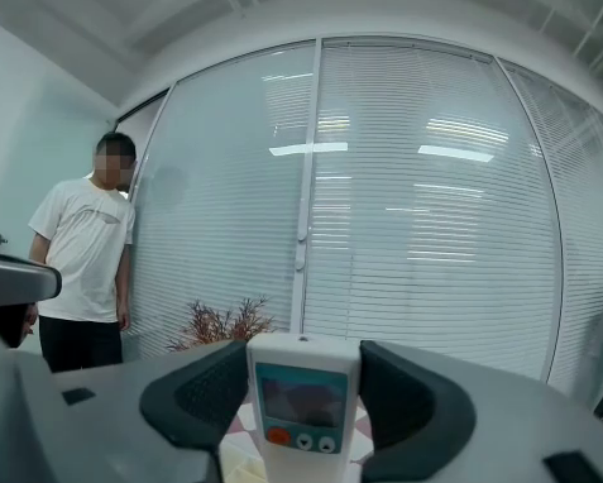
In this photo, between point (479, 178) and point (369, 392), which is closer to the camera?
point (369, 392)

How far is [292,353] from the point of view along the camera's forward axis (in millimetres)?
79

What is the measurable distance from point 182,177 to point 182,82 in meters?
0.906

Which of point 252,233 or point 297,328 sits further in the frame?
point 252,233

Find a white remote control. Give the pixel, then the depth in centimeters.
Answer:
[302, 415], 7.6 centimeters

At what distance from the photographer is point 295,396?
77mm

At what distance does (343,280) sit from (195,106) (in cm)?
124.0

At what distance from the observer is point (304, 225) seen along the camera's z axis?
0.637m

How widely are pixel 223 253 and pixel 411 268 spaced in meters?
0.671

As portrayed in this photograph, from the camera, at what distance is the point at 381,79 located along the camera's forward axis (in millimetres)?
683

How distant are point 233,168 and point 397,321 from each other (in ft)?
2.777

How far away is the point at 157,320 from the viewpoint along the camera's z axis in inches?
29.26

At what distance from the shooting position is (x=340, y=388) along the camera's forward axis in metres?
0.072

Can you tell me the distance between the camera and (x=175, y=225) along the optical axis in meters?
0.793

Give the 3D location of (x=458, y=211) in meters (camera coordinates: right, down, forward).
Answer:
(0.527, -0.103, 0.533)

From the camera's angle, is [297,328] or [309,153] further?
[309,153]

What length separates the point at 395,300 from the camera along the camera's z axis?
54.2 cm

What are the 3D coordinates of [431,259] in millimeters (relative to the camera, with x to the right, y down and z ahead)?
(412, 57, 534)
